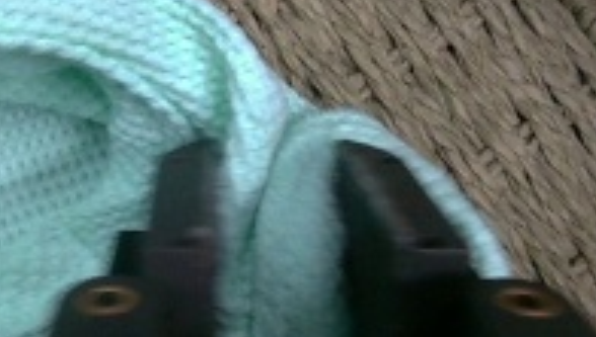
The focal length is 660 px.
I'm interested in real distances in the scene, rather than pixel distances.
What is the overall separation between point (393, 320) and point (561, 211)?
0.075 meters

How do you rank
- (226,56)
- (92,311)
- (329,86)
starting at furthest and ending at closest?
(329,86) > (226,56) > (92,311)

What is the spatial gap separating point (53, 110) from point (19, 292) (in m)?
0.027

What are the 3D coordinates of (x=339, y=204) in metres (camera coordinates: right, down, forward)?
(0.006, 0.005, 0.097)

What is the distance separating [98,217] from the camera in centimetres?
9.6

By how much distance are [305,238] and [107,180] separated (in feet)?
0.100

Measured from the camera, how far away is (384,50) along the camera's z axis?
0.432ft

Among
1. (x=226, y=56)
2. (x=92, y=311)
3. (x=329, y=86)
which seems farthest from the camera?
(x=329, y=86)

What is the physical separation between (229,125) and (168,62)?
1.3 centimetres

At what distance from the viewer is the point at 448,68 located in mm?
134

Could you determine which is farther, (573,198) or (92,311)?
(573,198)

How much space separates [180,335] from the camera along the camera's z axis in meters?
0.071

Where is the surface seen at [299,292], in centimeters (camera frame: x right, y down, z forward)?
(0.0, 1.7, 9.4)

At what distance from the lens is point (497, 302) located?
0.240 feet

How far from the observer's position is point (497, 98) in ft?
0.445

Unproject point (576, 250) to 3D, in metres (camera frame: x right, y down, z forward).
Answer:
(0.055, 0.016, 0.139)

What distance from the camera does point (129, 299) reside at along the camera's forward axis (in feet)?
0.227

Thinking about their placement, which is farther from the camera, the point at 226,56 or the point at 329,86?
the point at 329,86

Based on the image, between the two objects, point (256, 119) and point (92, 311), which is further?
point (256, 119)

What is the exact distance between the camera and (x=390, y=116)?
0.132 m

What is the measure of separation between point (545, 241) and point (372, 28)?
0.055 meters

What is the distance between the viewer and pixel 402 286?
0.075m

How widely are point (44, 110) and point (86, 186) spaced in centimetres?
1.3
